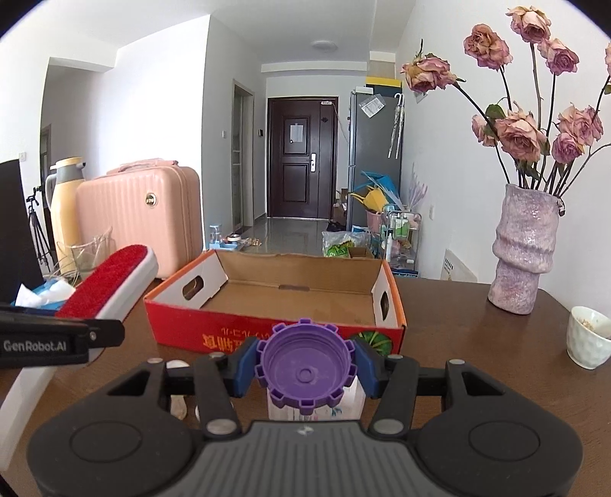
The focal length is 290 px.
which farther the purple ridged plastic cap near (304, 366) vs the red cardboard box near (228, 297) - The red cardboard box.
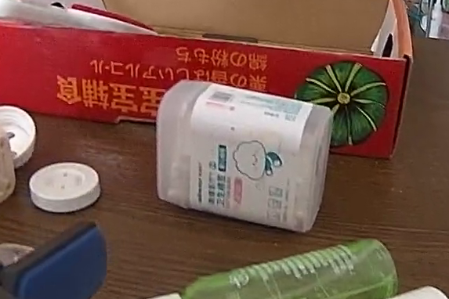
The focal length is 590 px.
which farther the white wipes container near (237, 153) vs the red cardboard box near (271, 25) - The red cardboard box.
